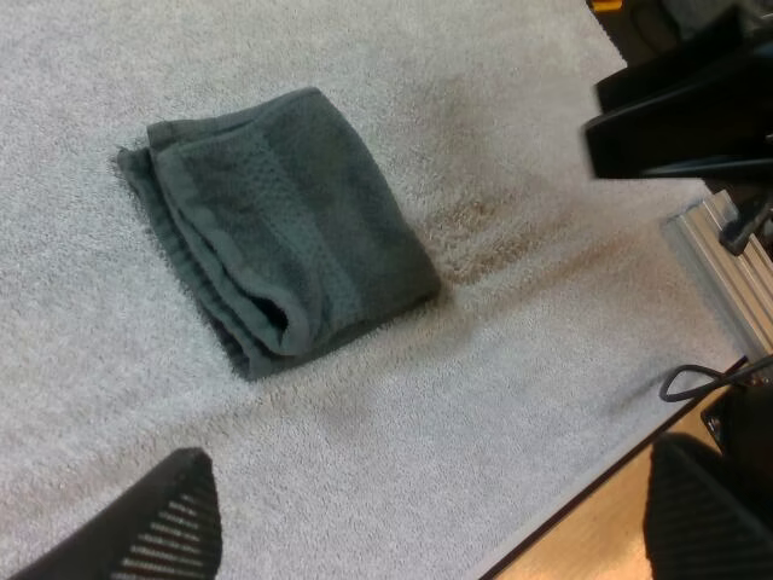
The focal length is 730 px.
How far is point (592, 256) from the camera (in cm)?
55.4
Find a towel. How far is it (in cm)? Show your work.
Position in the image: (274, 216)
Opposite edges: (221, 117), (345, 341)
Apparent size = √((345 − 221)² + (341 − 117)²) = 256 px
True size ≈ 15.6 cm
Distance = focal length × true size / apparent size = 730 × 15.6 / 256 = 44.5 cm
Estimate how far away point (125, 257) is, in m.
0.390
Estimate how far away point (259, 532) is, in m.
0.369
